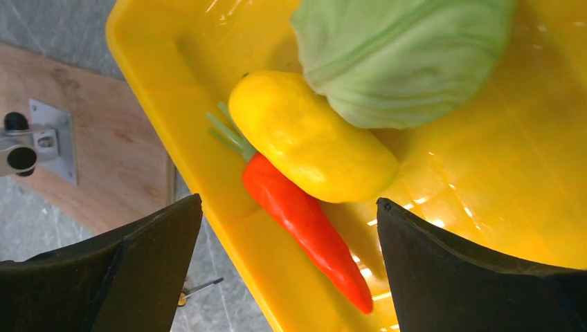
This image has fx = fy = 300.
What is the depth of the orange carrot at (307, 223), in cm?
22.4
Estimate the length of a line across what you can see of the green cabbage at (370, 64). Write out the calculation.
True span ≈ 8.6 cm
Edges: (301, 64), (495, 64)
Span in the image = 495 − 301 = 194 px
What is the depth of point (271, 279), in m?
0.22
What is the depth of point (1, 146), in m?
0.33
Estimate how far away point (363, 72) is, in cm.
12.9
